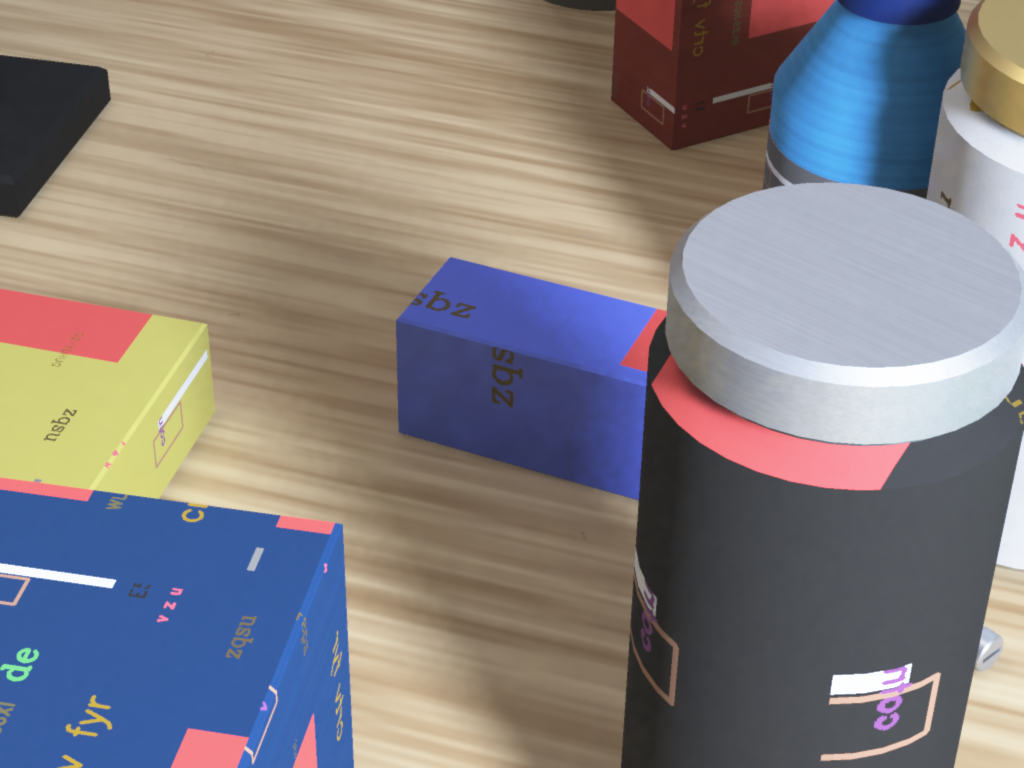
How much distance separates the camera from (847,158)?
487 mm

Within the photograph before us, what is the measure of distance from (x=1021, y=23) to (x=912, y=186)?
0.198ft

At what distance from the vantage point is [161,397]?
49.7 cm

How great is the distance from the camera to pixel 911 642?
0.336 metres

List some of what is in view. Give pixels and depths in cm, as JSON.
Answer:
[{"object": "jar", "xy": [822, 482], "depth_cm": 31.4}]

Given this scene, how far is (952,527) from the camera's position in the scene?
0.324m

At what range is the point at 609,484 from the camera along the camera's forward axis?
0.510m

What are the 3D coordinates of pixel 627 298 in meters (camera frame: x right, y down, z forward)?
(0.033, -0.025, 0.583)

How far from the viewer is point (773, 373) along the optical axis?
308 millimetres

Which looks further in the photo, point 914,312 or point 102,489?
point 102,489

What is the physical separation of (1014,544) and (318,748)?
261mm

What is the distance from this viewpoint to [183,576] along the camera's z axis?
0.818 ft

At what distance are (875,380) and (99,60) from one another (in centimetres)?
45.1

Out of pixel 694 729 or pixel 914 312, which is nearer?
pixel 914 312

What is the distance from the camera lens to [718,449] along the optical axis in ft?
1.052

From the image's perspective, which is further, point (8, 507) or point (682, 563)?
point (682, 563)

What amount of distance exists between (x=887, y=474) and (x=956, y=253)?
0.042m

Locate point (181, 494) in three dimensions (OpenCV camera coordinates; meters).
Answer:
(-0.083, 0.028, 0.510)
